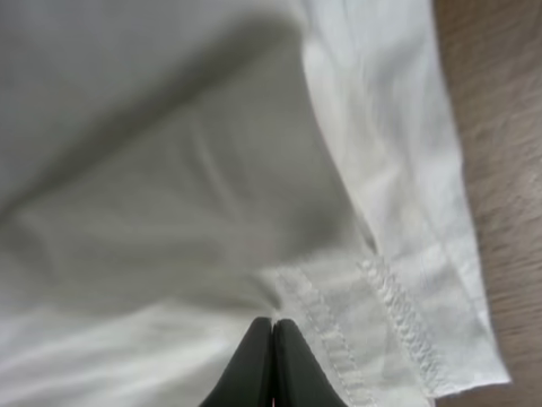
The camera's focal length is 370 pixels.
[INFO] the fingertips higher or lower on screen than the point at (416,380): higher
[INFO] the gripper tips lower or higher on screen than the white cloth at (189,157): lower
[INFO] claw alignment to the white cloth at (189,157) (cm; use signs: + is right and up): -1.9, 4.5
